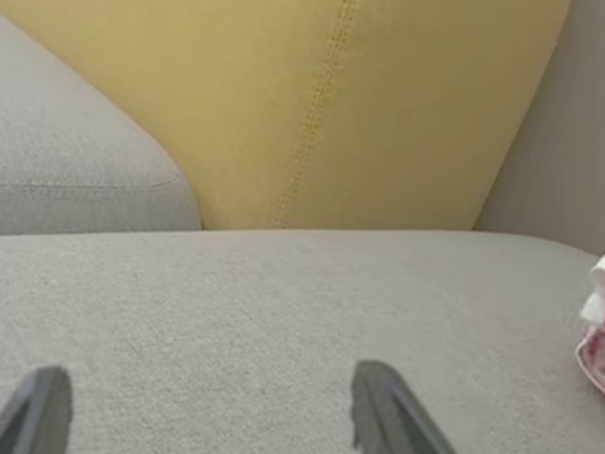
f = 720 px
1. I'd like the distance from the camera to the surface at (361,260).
~0.480 m
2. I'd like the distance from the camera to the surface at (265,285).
~0.395 m
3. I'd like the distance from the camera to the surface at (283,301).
~0.376 m
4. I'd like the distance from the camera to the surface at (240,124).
~0.688 m
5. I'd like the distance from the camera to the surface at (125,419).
~0.249 m
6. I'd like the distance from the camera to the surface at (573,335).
~0.445 m
